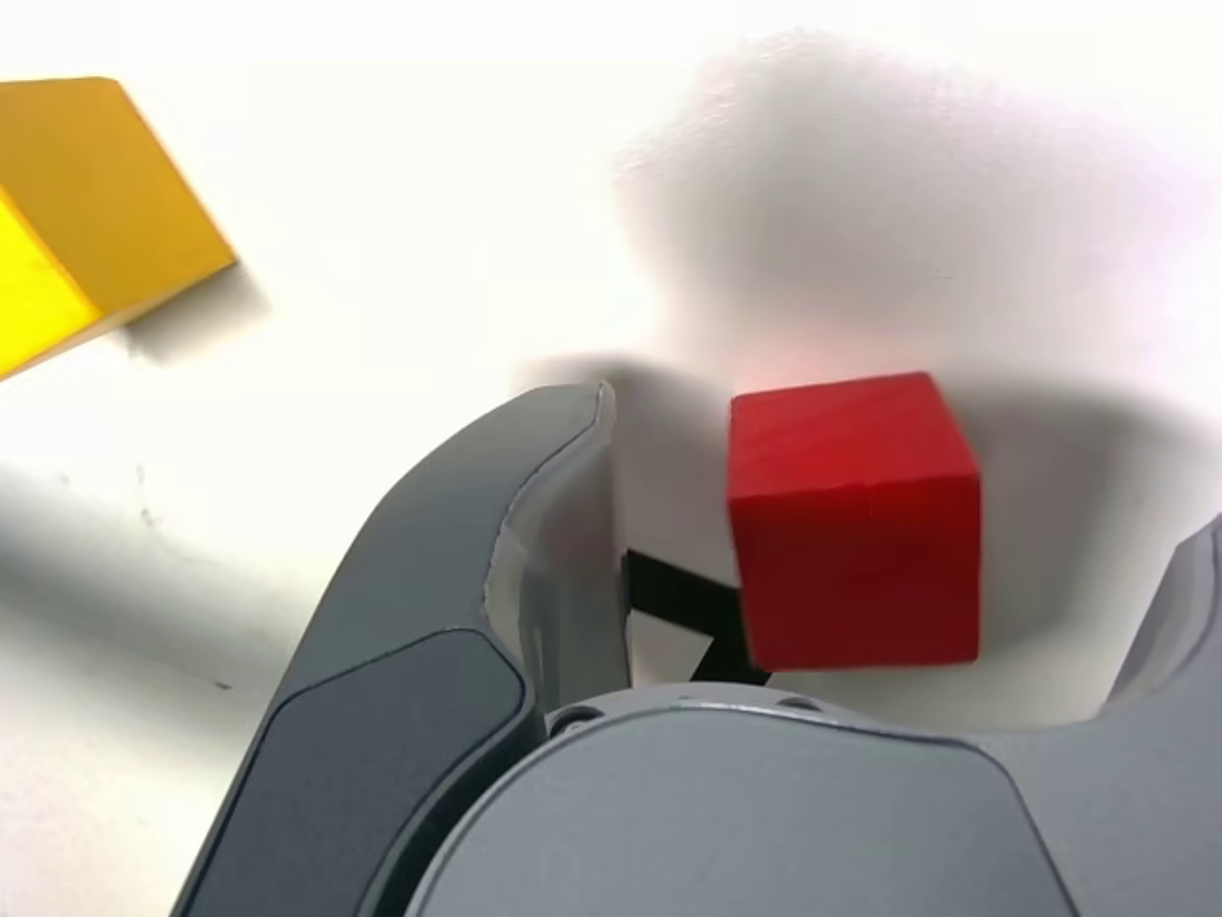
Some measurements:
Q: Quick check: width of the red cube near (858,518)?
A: 37mm
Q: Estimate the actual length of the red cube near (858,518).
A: 53mm
